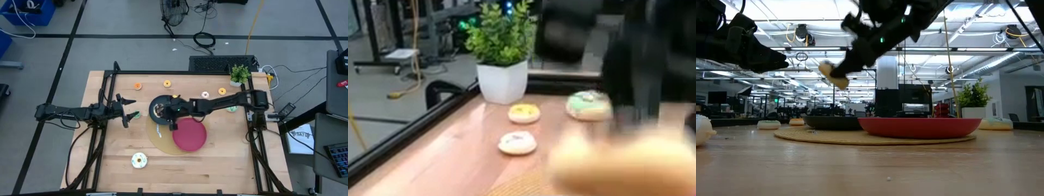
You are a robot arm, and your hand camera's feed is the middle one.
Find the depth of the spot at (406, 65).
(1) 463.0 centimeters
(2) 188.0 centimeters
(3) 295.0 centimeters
(1)
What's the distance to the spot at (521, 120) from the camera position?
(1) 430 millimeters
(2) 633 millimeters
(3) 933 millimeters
(2)
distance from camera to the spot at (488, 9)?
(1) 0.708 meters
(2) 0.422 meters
(1)
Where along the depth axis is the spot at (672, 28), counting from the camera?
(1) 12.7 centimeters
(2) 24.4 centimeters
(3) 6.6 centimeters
(2)
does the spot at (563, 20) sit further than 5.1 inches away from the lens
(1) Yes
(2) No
(1)
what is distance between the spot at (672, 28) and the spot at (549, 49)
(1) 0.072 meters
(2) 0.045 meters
(1)
